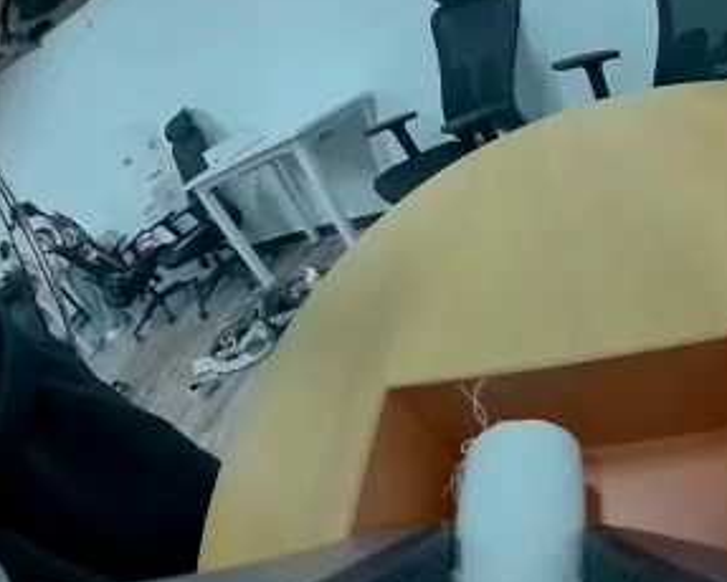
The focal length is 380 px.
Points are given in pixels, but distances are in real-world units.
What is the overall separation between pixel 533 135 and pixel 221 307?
2.428 meters

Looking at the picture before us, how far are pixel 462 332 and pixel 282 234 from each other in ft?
9.006

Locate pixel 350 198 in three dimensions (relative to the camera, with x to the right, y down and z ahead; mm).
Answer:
(-89, -562, 2434)

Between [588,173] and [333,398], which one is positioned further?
[588,173]

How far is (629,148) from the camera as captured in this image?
0.307 metres

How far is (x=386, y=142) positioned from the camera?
6.778 feet

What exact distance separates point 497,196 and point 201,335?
2.393 m

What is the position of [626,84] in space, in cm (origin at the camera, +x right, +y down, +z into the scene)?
(100.4, -92.5, 125.4)

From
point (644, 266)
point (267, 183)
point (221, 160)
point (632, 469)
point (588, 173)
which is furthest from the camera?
point (267, 183)

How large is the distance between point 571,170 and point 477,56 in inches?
50.51

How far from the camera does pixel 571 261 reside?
0.217 metres

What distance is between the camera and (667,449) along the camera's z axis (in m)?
0.102

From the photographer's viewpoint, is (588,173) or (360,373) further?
(588,173)

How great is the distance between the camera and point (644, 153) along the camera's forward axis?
288mm

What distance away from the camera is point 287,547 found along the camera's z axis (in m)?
0.167

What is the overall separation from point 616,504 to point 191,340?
2.629 m

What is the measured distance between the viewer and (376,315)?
0.273 metres

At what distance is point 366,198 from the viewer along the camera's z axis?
93.55 inches

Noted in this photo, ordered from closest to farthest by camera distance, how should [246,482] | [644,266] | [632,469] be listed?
[632,469]
[644,266]
[246,482]

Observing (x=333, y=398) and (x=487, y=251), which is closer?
(x=333, y=398)

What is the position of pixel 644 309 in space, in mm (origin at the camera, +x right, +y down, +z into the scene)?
(141, 7, 159)

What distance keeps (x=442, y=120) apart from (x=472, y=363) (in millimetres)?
1892

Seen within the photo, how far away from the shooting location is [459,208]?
1.132 feet
